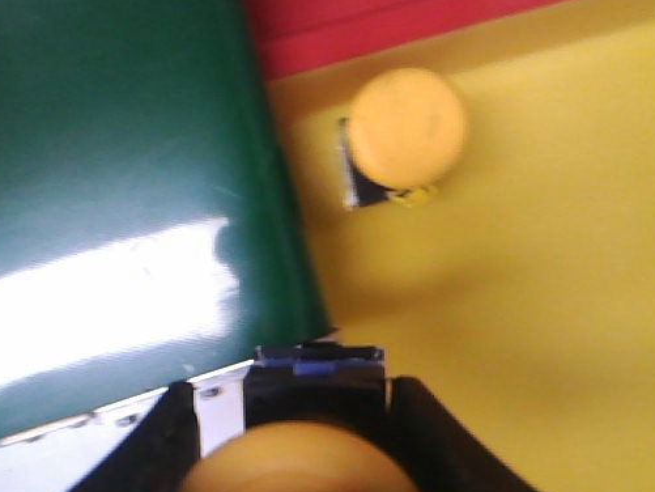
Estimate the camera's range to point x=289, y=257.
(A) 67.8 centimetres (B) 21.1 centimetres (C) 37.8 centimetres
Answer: B
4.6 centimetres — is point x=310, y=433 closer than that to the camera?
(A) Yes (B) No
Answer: B
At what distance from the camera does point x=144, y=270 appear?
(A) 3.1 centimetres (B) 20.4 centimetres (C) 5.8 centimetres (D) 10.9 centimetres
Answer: B
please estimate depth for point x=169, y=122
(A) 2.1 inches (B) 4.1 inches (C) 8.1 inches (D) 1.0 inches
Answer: C
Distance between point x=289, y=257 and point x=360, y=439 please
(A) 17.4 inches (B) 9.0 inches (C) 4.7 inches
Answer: C
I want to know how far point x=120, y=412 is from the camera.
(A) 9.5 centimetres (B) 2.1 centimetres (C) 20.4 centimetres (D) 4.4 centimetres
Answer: C
